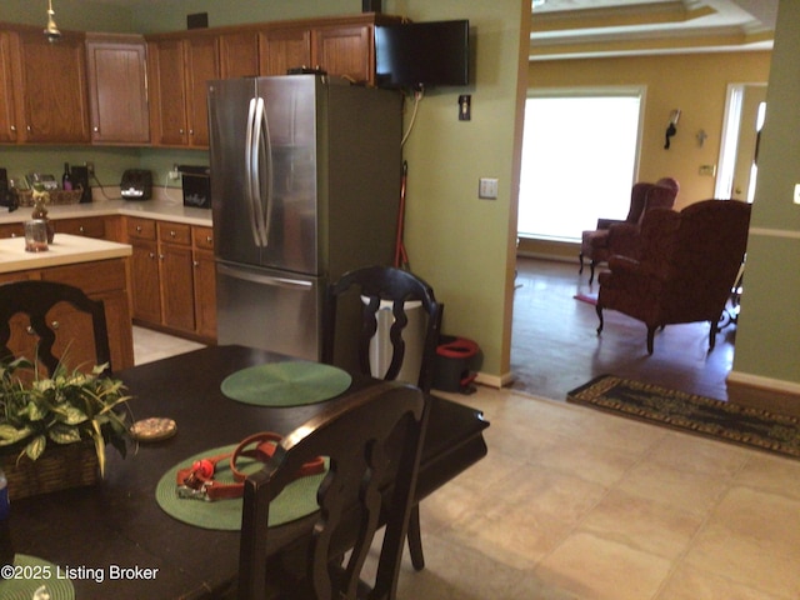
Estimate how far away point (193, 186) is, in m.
5.285
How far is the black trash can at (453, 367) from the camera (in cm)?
397.9
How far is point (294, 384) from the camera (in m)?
1.905
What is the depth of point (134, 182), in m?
5.672
